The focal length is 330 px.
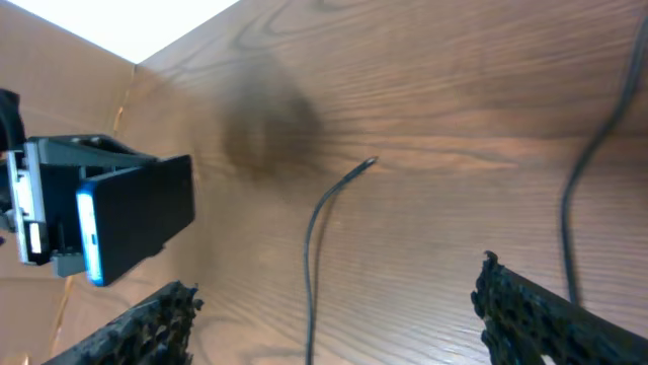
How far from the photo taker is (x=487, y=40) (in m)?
0.280

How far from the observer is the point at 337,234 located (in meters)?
0.331

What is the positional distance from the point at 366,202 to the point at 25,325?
2.997 feet

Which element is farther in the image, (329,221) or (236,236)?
(236,236)

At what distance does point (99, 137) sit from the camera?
287 millimetres

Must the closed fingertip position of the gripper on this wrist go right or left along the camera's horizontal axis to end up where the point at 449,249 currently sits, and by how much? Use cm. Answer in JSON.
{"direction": "right", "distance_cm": 10.1}

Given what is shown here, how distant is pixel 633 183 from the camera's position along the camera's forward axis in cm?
19.8

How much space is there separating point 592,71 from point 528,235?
0.402 feet

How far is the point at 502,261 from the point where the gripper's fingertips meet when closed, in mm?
191

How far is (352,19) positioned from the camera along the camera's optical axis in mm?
394

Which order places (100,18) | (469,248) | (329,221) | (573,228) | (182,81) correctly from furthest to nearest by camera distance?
(100,18) → (182,81) → (329,221) → (469,248) → (573,228)

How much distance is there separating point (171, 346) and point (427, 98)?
0.935 ft

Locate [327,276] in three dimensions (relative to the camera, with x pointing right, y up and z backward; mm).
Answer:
(7, -95, -327)

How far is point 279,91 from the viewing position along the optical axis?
1.484 ft

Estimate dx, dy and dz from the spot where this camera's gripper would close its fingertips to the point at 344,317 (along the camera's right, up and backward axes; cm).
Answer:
(2.2, -9.1, -20.8)

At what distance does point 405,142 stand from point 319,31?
0.217 metres

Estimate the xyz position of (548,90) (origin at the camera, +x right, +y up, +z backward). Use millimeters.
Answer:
(168, 67, -241)

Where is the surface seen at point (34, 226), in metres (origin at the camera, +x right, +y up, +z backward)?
(-0.222, -0.035, -0.253)

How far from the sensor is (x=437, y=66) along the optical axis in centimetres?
30.5

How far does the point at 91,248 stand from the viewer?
0.208 metres

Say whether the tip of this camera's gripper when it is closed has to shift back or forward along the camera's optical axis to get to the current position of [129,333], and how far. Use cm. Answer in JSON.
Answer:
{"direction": "back", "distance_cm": 2.8}

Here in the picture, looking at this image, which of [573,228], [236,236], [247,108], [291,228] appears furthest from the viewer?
[247,108]

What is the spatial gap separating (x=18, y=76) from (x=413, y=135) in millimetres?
929

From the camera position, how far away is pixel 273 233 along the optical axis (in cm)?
39.3

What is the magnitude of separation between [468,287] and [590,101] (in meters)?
0.154

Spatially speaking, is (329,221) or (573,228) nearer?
(573,228)

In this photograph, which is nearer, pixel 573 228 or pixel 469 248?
pixel 573 228
